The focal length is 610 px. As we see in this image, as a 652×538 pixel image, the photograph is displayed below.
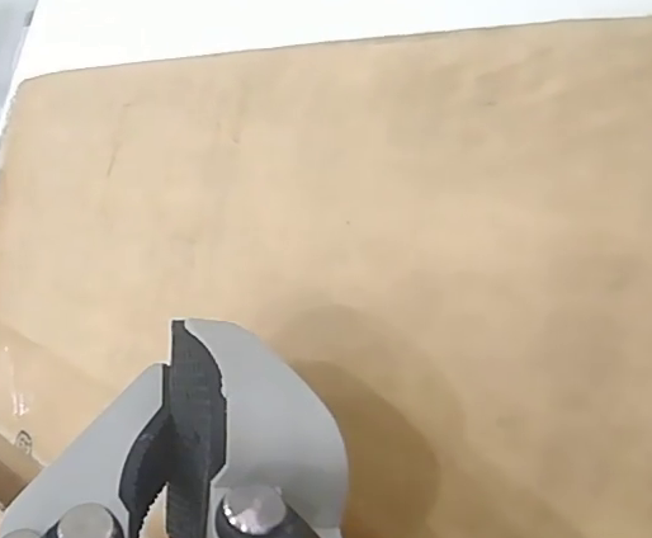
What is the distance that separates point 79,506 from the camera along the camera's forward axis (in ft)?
0.251

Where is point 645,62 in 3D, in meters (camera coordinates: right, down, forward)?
(0.042, -0.027, 0.094)

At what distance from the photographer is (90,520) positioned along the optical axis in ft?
0.244

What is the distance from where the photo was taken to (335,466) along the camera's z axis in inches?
3.54

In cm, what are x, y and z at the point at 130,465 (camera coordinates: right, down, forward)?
(-3.1, 3.1, 9.1)

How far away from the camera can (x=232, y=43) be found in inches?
15.75

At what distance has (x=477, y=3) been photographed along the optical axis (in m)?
0.300

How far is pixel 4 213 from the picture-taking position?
0.623ft

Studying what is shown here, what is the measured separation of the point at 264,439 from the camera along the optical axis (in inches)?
3.54

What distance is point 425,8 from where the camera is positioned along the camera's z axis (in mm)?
316

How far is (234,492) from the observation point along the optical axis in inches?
3.14

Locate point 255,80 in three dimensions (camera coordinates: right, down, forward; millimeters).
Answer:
(-16, -40, 135)
